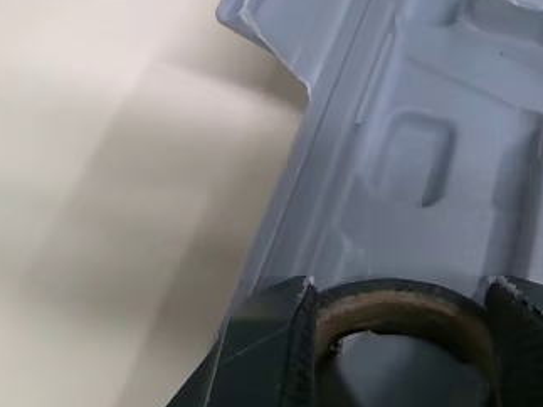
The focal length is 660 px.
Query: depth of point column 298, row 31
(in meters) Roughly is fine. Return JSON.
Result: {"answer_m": 0.12}
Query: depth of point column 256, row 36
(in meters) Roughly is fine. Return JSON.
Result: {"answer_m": 0.12}
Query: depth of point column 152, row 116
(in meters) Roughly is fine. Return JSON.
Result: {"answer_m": 0.14}
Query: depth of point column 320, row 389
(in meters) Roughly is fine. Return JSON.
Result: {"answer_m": 0.10}
